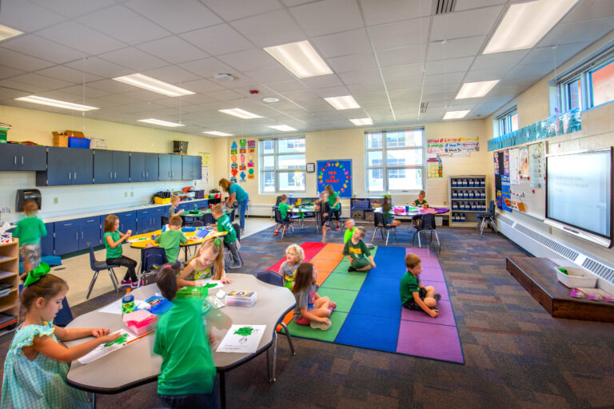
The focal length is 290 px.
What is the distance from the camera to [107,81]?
474 centimetres

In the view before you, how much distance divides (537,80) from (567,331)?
4444 millimetres

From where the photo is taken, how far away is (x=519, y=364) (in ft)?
8.25

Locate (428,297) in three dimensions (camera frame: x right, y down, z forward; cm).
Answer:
(148, 114, 360)

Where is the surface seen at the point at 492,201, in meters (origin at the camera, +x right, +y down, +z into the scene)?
(4.99, -0.08, 7.93)

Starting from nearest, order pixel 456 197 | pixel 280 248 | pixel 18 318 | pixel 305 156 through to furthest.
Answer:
pixel 18 318
pixel 280 248
pixel 456 197
pixel 305 156

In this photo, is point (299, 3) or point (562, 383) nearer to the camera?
point (562, 383)

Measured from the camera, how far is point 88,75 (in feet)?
14.5

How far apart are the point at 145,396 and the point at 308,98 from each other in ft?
18.0

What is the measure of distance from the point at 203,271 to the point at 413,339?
98.6 inches

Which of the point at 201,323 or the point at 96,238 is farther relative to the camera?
the point at 96,238

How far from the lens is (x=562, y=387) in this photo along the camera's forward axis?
7.35 feet

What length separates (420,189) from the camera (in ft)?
32.6

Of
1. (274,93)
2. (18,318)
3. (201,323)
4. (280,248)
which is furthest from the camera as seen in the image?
(280,248)

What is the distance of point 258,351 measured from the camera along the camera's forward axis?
1.68 metres

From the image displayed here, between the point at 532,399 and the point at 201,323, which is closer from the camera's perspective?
the point at 201,323

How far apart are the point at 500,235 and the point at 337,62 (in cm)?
625

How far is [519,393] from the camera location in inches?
86.0

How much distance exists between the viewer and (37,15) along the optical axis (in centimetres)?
279

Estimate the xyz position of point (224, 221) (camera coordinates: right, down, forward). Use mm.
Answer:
(-1436, 298, 5105)

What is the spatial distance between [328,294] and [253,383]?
1.90 m

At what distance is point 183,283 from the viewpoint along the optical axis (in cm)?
233

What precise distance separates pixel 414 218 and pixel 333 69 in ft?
16.8
